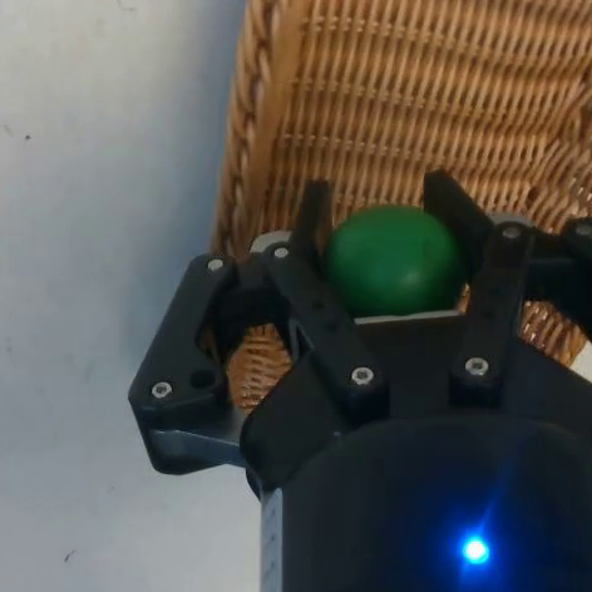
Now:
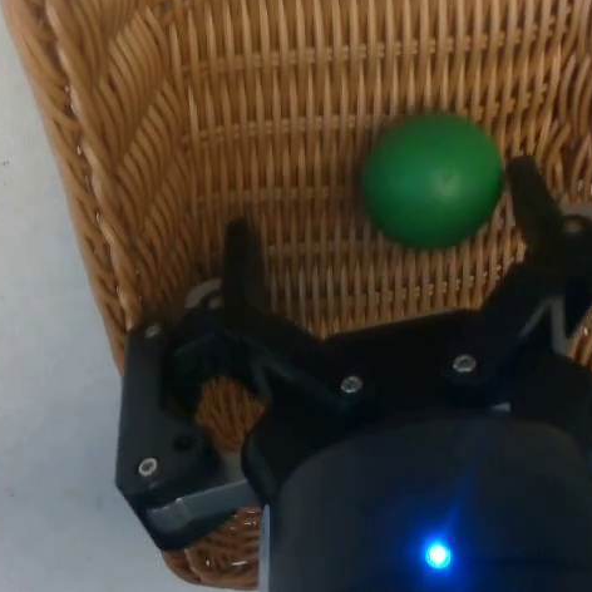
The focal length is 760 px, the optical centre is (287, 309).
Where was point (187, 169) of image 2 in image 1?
[296, 49]
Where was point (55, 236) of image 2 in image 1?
[150, 91]
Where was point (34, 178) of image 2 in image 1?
[152, 30]
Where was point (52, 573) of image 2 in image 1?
[15, 445]
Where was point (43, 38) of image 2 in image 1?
out of view
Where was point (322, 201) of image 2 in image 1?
[391, 108]
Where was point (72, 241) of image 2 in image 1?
[162, 99]
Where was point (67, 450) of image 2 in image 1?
[79, 313]
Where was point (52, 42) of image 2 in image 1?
out of view
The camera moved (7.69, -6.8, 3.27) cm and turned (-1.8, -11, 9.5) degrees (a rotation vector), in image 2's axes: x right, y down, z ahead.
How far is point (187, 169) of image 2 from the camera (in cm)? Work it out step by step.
In image 1: (296, 49)
Lens distortion: small
Corrected for the turn = (296, 49) rotated by (1.8, 11, -9.5) degrees = (398, 8)
Parallax in x = 398 - 187 = 211 px
Pixels from centre = 398 - 287 = 111 px
Depth = (focal length × move right - pixels from centre × move ahead) / parallax = (760 × 7.69 - 111 × 3.27) / 211 = (5844.4 - 362.97) / 211 = 5481.43 / 211 = 26.0 cm
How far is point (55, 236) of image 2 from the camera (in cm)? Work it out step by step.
In image 1: (150, 91)
Lens distortion: small
Corrected for the turn = (150, 91) rotated by (1.8, 11, -9.5) degrees = (261, 83)
Parallax in x = 261 - 55 = 206 px
Pixels from centre = 261 - 287 = -26 px
Depth = (focal length × move right - pixels from centre × move ahead) / parallax = (760 × 7.69 - (-26) × 3.27) / 206 = (5844.4 - (-85.02)) / 206 = 5929.42 / 206 = 28.8 cm
